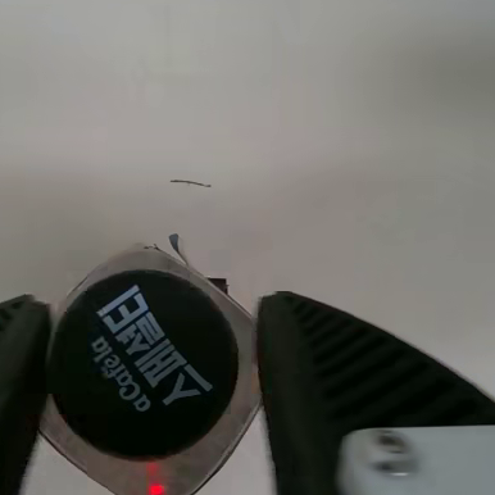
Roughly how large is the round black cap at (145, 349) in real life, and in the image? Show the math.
Real size ≈ 4.0 cm
Edge pixels: (130, 458), (157, 271)
Size in the image = sqrt((157 - 130)^2 + (458 - 271)^2) = 189 px
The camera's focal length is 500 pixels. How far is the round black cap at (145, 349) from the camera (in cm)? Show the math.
Depth = focal length * real size / size in the image = 500 * 4.0 / 189 = 10.6 cm
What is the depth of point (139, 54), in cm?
29.7
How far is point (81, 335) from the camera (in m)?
0.11
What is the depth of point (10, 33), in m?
0.30
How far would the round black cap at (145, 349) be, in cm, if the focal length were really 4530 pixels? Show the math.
Depth = focal length * real size / size in the image = 4530 * 4.0 / 189 = 95.9 cm
